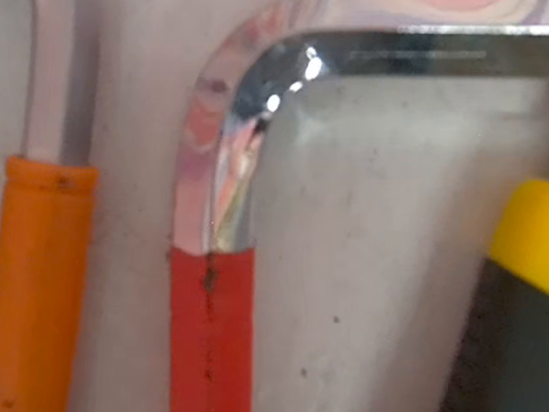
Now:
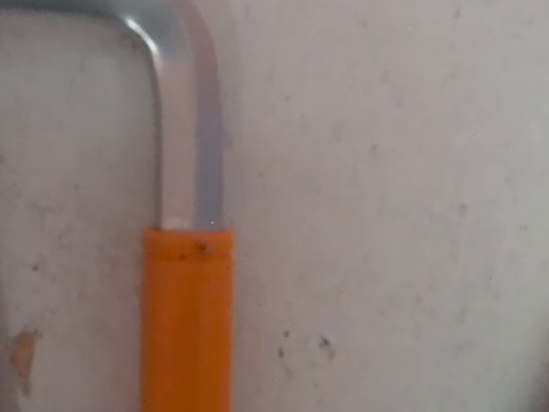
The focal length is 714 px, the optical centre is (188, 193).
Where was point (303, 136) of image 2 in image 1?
[168, 33]
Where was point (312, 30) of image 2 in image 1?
out of view
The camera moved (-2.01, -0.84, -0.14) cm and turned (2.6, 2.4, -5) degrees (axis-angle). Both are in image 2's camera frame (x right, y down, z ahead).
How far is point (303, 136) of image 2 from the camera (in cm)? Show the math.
Match in image 1: (168, 33)
Lens distortion: small, but non-square pixels can throw off triangulation
Depth ≈ 9.4 cm
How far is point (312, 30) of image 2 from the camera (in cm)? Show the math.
Match in image 1: out of view, so can't triangulate
Depth ≈ 9.3 cm
